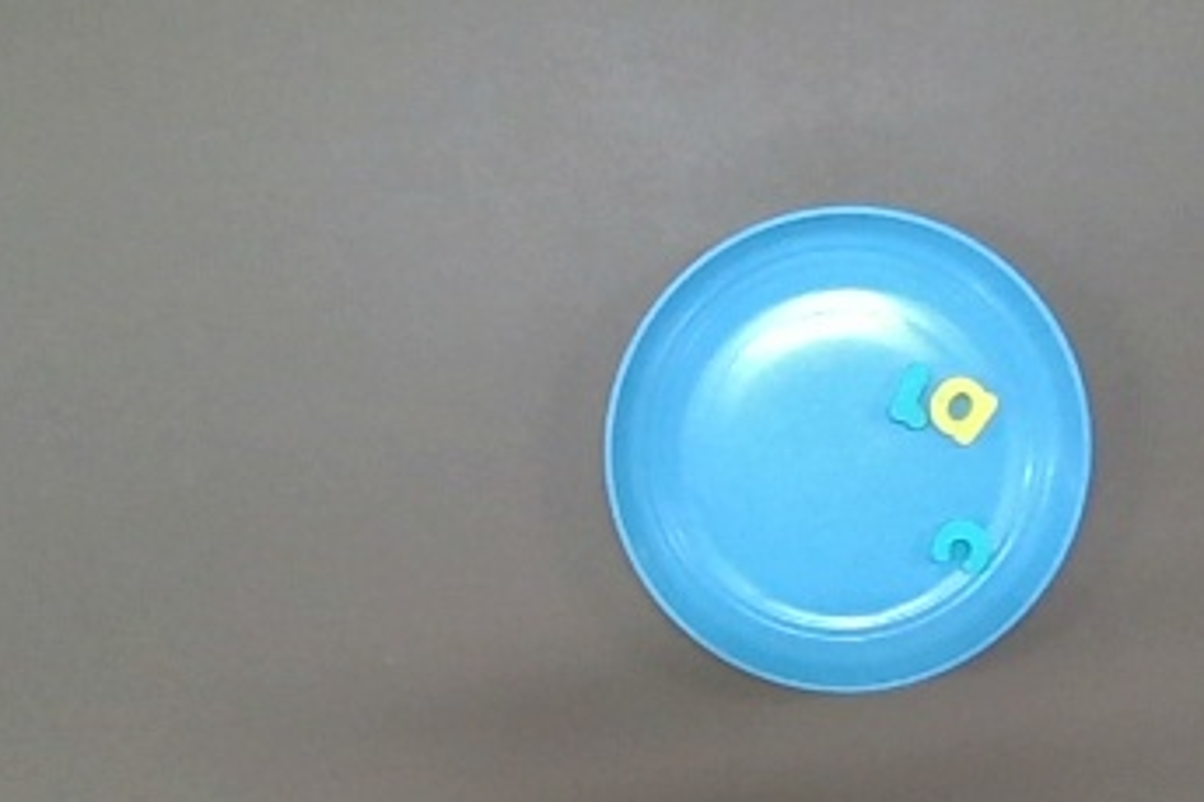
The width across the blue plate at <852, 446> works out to twenty centimetres.
